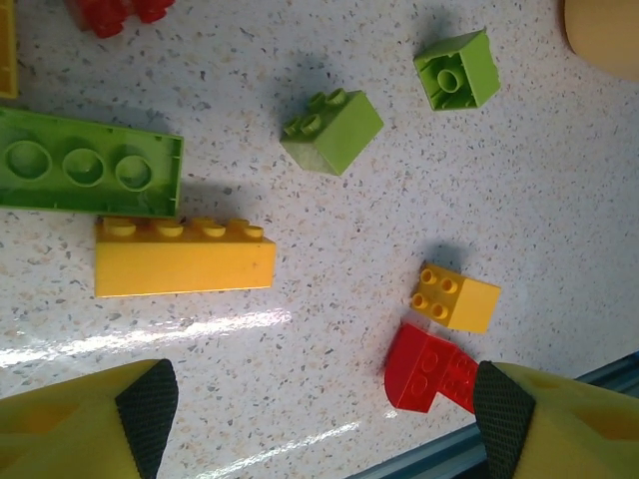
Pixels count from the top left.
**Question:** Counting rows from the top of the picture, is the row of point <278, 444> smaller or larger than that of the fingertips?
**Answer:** Larger.

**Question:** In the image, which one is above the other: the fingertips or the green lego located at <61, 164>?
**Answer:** The green lego located at <61, 164>.

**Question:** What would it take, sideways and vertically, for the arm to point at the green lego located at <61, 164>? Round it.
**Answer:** Left by 4 in, then up by 1 in.

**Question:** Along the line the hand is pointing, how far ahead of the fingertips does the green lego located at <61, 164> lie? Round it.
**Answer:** ~2 in.

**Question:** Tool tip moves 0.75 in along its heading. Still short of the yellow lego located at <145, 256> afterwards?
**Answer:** Yes.

